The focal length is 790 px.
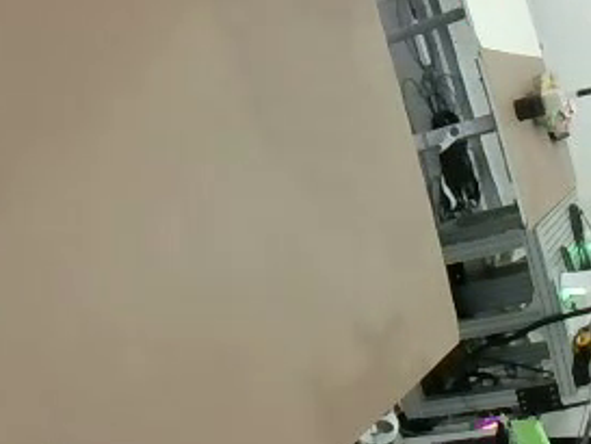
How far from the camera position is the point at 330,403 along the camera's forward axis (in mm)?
800

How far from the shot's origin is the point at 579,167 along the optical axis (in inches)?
156.39

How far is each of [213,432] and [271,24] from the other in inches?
17.80

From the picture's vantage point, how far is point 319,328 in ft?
2.65

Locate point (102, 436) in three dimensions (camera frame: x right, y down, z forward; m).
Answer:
(-0.132, 0.149, 0.521)

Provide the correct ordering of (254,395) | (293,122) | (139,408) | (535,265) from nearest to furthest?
1. (139,408)
2. (254,395)
3. (293,122)
4. (535,265)

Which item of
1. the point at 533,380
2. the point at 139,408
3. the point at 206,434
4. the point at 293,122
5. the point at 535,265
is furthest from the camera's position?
the point at 533,380

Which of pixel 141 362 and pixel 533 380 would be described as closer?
pixel 141 362

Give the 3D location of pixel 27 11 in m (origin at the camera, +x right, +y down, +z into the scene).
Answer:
(-0.194, -0.153, 0.536)

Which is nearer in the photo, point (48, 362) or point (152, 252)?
point (48, 362)

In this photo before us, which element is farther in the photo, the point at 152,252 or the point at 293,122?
the point at 293,122

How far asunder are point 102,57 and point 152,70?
60 mm

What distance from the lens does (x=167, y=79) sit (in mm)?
671

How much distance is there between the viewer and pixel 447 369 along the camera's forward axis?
116.42 inches

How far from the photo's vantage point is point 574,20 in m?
3.92

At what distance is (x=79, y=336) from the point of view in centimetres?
52.1

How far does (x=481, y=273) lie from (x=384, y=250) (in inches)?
79.90

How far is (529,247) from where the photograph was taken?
7.913 feet

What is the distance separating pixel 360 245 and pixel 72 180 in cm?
45.8

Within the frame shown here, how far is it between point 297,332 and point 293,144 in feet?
0.67

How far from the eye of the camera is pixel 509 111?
96.57 inches

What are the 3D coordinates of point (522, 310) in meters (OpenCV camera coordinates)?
(0.763, 0.297, 2.557)

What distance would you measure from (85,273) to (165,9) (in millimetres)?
273
